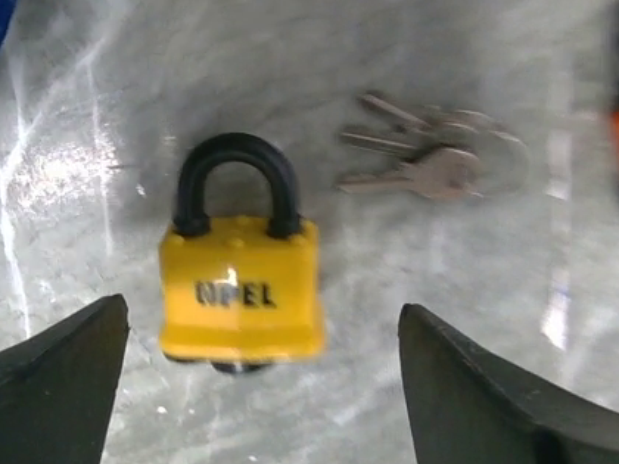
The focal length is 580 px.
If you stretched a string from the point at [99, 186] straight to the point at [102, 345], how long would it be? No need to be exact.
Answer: 6 centimeters
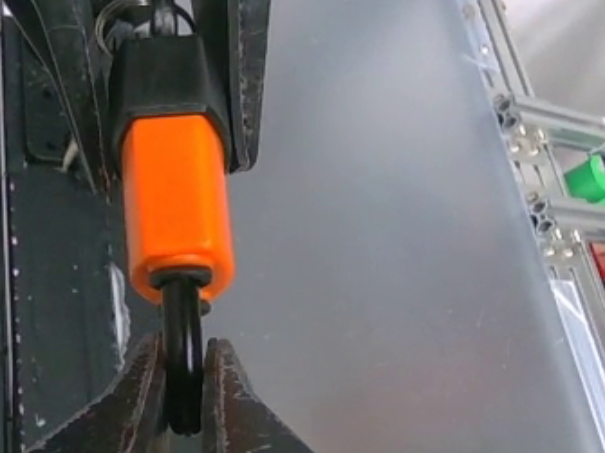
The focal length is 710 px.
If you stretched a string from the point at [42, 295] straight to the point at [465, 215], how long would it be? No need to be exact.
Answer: 40 centimeters
